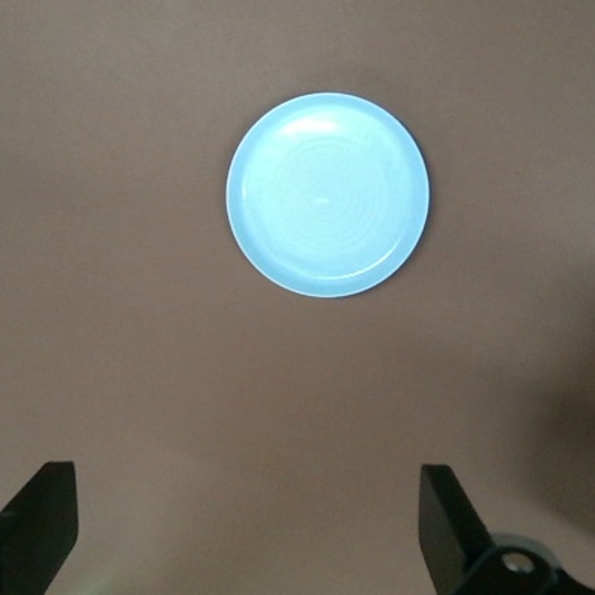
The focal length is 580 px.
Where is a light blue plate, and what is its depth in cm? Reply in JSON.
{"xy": [328, 187], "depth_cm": 53.9}
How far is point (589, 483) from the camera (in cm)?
55.2
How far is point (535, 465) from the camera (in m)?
0.56
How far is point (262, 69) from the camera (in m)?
0.54
